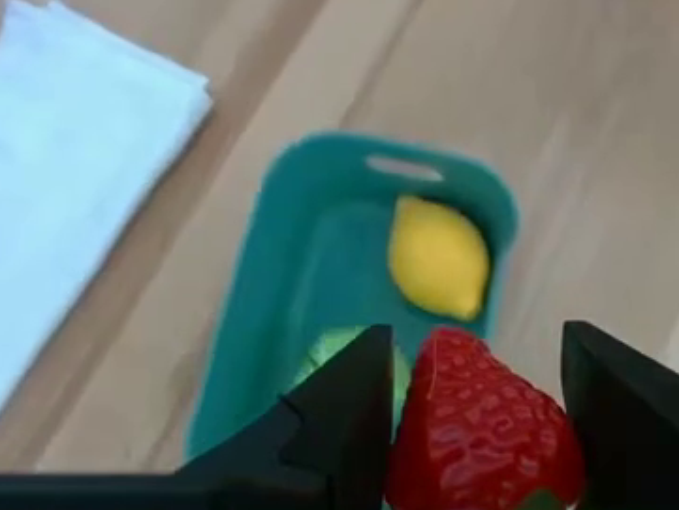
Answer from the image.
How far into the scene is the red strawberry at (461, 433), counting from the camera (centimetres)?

8

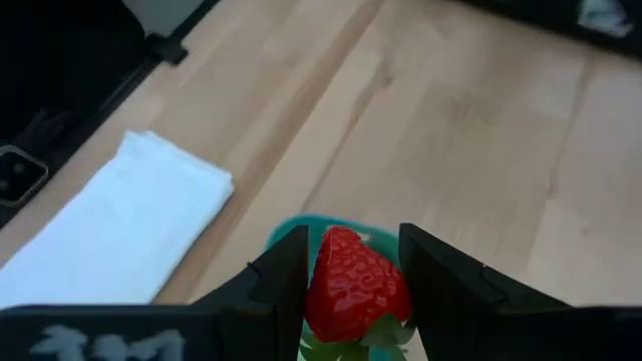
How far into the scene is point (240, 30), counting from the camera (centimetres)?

38

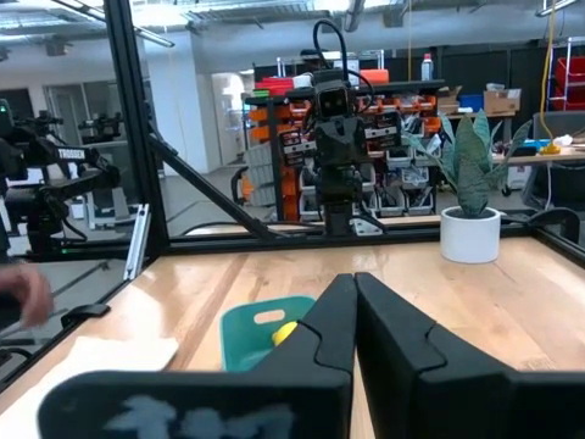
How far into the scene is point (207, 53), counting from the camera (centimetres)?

495

